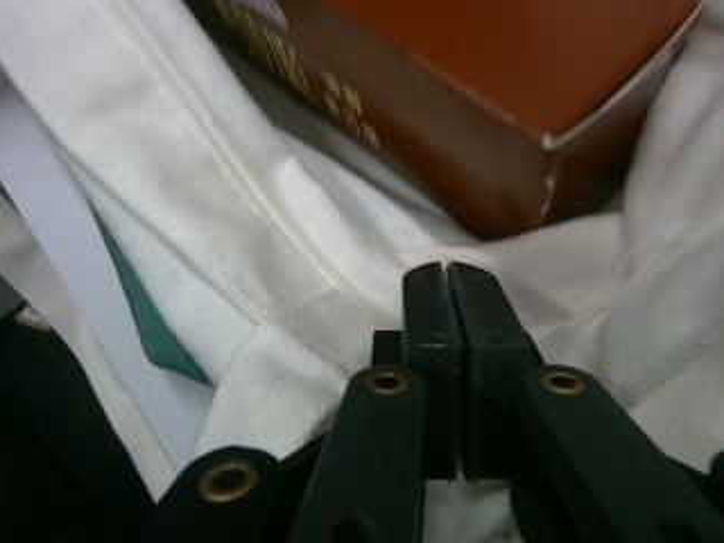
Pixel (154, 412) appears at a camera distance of 163 mm.
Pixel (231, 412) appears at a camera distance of 97 mm.
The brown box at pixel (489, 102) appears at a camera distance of 108 mm.
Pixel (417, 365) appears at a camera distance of 78 mm.
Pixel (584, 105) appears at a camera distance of 104 mm.
